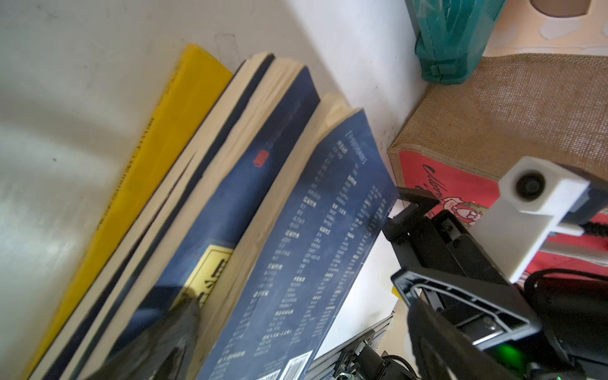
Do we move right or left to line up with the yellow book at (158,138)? Left.
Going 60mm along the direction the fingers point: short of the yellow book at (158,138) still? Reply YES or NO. NO.
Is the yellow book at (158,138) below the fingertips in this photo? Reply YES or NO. NO.
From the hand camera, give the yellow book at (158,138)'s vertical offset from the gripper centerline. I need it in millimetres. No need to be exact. 63mm up.
